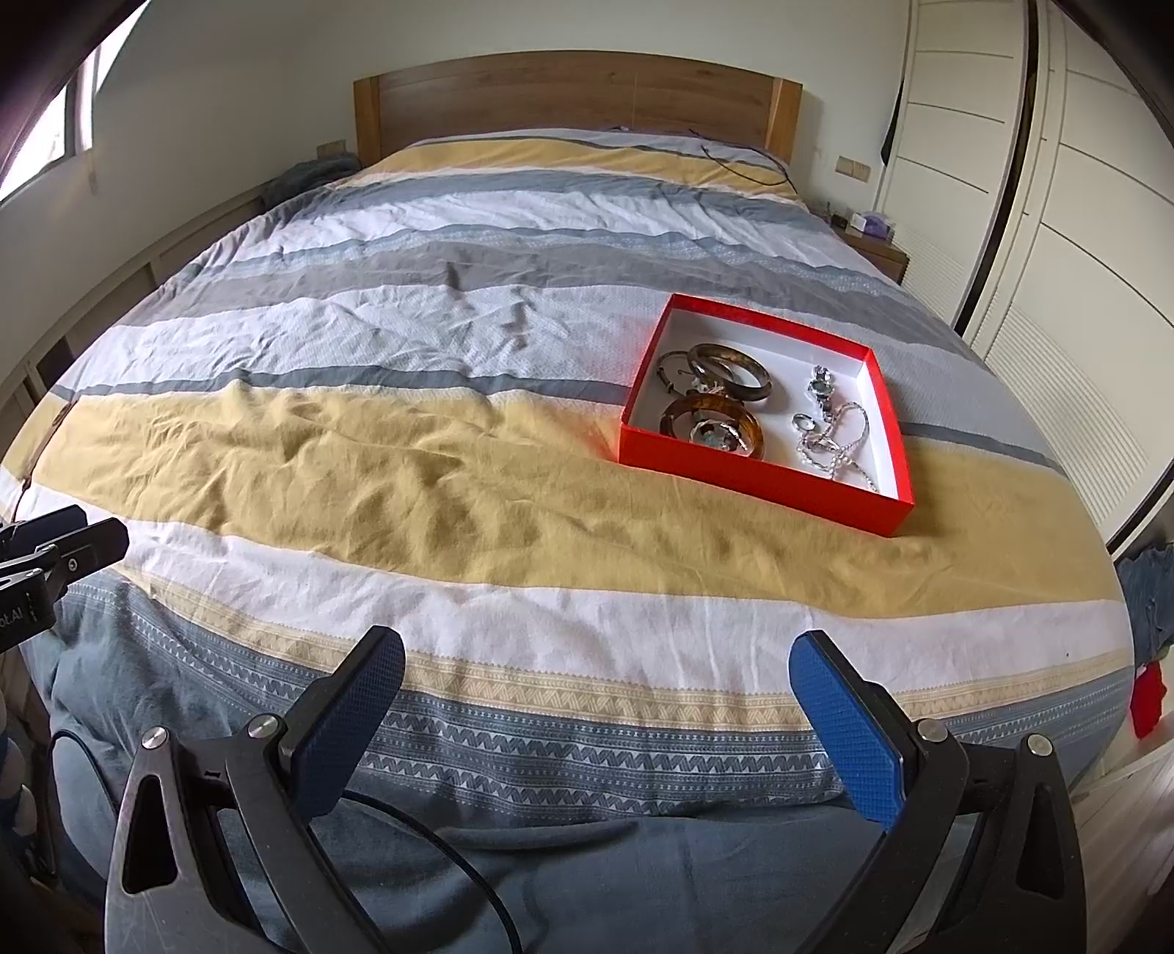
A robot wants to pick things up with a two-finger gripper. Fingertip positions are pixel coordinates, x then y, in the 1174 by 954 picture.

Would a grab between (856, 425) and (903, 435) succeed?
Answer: Yes

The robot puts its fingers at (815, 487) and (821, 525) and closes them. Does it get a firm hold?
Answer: Yes

